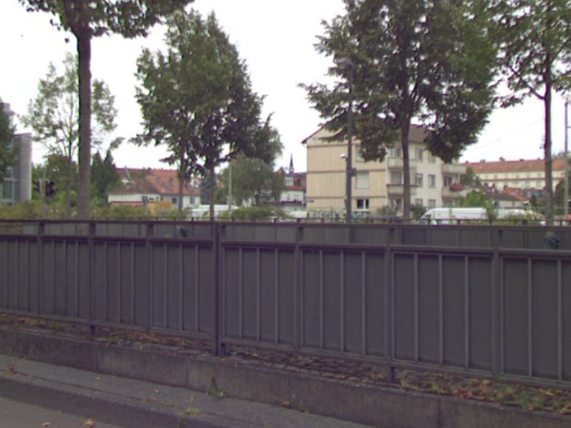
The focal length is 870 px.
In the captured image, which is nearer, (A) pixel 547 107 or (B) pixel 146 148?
(A) pixel 547 107

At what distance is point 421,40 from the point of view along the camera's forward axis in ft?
96.9

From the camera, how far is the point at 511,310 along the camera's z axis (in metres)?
4.93

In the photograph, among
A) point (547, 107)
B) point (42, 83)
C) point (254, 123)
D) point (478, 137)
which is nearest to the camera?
point (547, 107)

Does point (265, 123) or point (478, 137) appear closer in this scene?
point (478, 137)

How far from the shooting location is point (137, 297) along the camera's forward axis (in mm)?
6786

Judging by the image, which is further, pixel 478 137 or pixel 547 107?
pixel 478 137

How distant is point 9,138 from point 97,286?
1859 inches

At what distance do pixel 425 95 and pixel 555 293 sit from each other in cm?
2756

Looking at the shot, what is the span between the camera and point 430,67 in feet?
104

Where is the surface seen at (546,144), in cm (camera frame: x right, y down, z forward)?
(492, -129, 1690)

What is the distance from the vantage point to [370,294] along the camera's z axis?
5434 millimetres

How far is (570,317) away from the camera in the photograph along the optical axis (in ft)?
15.4

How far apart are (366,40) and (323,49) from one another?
4.32 metres

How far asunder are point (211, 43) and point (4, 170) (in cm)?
3254

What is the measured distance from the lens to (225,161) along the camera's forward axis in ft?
127

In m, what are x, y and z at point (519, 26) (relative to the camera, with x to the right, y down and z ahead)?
(4.31, -3.39, 16.40)

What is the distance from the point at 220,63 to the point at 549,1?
30.9 feet

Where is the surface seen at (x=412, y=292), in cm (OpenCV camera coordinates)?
(75, 46, 527)

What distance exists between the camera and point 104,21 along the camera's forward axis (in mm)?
8042

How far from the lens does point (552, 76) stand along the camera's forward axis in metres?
16.9

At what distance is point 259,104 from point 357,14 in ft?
25.9

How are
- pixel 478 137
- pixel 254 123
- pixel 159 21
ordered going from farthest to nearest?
pixel 254 123
pixel 478 137
pixel 159 21
